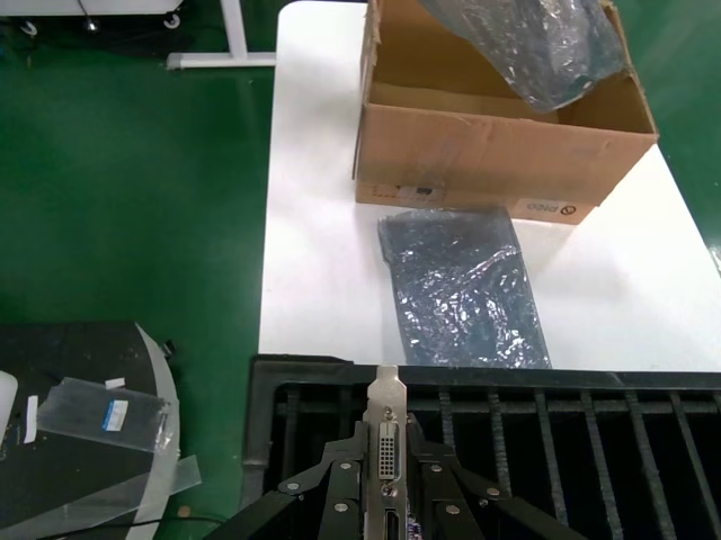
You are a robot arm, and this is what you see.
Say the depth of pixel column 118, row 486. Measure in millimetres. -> I'd estimate 781mm.
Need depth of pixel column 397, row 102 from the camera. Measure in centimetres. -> Estimated at 68.3cm.
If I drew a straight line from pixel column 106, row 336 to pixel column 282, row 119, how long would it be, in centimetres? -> I get 60.4cm.
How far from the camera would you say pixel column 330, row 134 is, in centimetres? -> 64.0cm from the camera.
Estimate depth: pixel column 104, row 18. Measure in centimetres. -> I'd say 171.4cm.
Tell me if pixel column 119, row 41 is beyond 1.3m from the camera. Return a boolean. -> True
